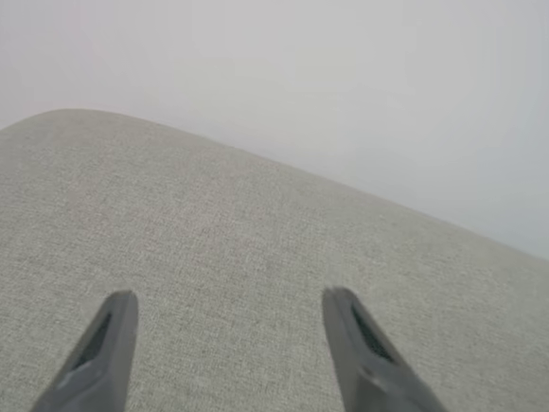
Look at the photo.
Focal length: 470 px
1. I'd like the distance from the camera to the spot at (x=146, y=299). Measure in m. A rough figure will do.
0.25 m.
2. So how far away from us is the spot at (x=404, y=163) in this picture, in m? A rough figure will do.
0.61 m.
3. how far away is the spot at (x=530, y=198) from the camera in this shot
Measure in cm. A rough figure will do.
62 cm.
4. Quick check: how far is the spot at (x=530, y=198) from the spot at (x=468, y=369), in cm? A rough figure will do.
42 cm.
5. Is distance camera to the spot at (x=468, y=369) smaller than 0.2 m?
No.
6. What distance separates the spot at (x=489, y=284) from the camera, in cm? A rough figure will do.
37 cm.
